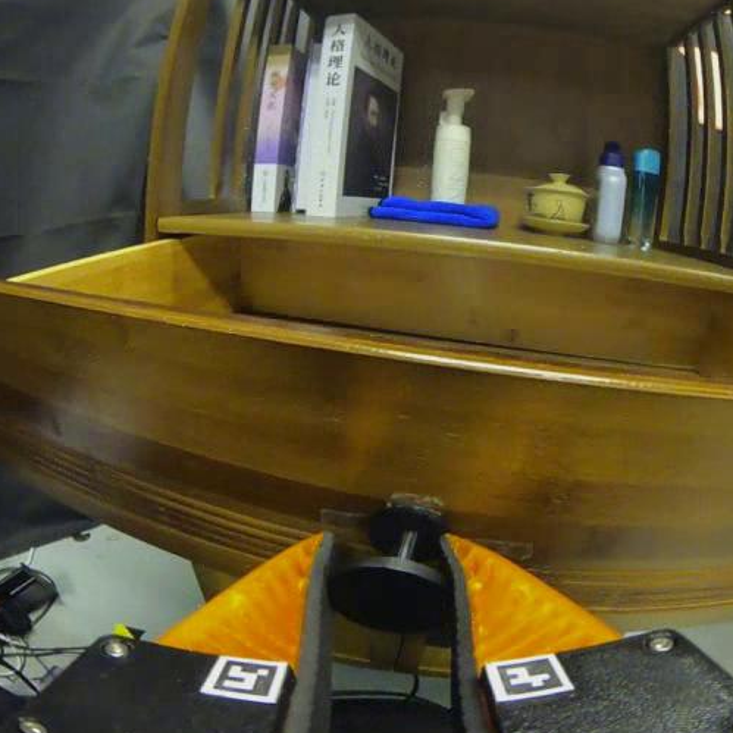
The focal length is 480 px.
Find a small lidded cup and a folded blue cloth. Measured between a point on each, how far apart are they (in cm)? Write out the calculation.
Small lidded cup: pixel (558, 201), depth ≈ 48.1 cm
Folded blue cloth: pixel (437, 213), depth ≈ 47.9 cm
Offset in the image plane ≈ 13.7 cm
Depth offset = 48.1 − 47.9 = 0.2 cm
Straight-line distance = √(offset in the image plane² + depth offset²) = √(13.7² + 0.2²) = 13.7 cm
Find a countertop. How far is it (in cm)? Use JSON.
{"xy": [694, 266], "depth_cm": 31.2}
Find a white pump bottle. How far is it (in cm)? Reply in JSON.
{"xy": [451, 149], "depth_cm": 50.3}
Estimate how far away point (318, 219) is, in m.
0.403
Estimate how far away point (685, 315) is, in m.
0.373
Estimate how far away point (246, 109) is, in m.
0.435
